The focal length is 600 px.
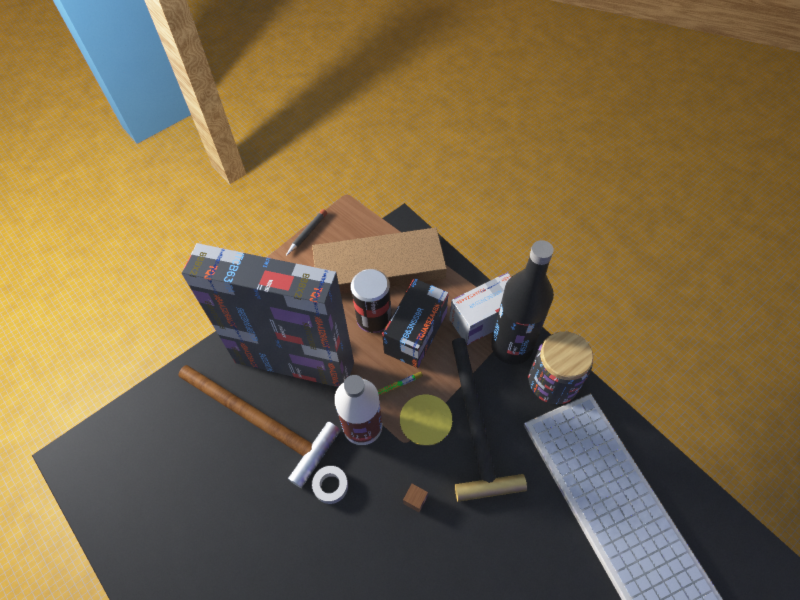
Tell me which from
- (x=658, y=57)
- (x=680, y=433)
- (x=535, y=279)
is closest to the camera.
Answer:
(x=535, y=279)

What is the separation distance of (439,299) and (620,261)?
54.02 inches

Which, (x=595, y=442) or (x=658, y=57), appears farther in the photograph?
(x=658, y=57)

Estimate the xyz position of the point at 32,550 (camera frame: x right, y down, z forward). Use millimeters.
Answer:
(-1057, 721, 1736)

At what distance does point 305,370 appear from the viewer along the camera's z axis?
1034 millimetres

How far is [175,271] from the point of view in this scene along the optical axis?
222.3 centimetres

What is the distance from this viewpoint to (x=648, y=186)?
238.9cm

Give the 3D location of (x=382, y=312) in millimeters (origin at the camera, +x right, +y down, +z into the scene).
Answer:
(-31, 22, 1059)

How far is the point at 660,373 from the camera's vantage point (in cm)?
198.1

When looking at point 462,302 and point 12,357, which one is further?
point 12,357

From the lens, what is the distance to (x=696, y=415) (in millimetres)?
1905

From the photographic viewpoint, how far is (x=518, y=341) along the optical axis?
3.288 feet

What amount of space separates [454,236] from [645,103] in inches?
43.95

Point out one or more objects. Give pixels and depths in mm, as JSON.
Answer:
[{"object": "cube", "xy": [415, 497], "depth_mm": 938}]

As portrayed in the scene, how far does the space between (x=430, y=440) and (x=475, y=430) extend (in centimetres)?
7.7

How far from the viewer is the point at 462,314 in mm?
1050

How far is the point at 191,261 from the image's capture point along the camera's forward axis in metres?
0.84

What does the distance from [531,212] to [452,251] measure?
1.22m
